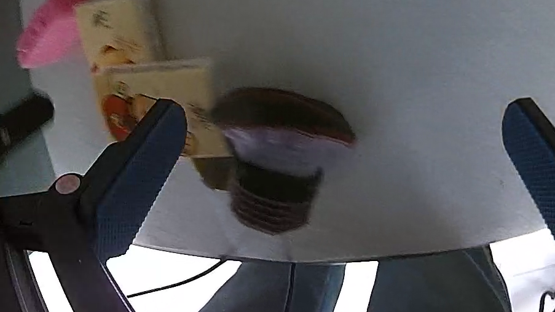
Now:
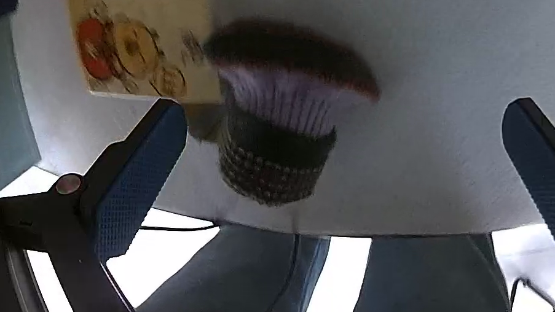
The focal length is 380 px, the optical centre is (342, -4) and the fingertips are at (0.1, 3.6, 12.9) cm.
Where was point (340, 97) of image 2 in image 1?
[322, 145]
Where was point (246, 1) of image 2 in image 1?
[239, 74]
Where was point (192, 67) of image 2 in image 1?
[201, 130]
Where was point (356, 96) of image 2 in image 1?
[334, 144]
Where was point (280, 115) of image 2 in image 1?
[274, 162]
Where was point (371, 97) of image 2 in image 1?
[347, 144]
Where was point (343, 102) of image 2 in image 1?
[325, 149]
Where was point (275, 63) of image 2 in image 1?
[265, 122]
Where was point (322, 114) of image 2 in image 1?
[308, 159]
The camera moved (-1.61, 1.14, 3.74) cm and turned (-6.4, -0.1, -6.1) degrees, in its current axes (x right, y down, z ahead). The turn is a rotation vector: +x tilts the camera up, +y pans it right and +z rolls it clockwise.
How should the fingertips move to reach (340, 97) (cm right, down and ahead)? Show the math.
In image 1: (322, 145)
Lens distortion: too large to triangulate
Estimated depth ≈ 15.0 cm
Right of the camera = (x - centre x) · depth / focal length = (340 - 342) · 15.0 / 380 = -0.1 cm
Down from the camera = (y - centre y) · depth / focal length = (97 - (-4)) · 15.0 / 380 = 4.0 cm
From the fingertips = (right, down, depth) - fingertips = (-0.1, 4.0, 15.0) - (0.1, 3.6, 12.9) = (-0.2, 0.4, 2.1) cm
Between the fingers? no
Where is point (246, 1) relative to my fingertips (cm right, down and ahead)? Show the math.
In image 1: (239, 74)
Lens distortion: too large to triangulate
Estimated depth ≈ 17.5 cm
Right of the camera = (x - centre x) · depth / focal length = (246 - 342) · 17.5 / 380 = -4.4 cm
Down from the camera = (y - centre y) · depth / focal length = (1 - (-4)) · 17.5 / 380 = 0.2 cm
From the fingertips = (right, down, depth) - fingertips = (-4.4, 0.2, 17.5) - (0.1, 3.6, 12.9) = (-4.5, -3.4, 4.6) cm
Between the fingers? no
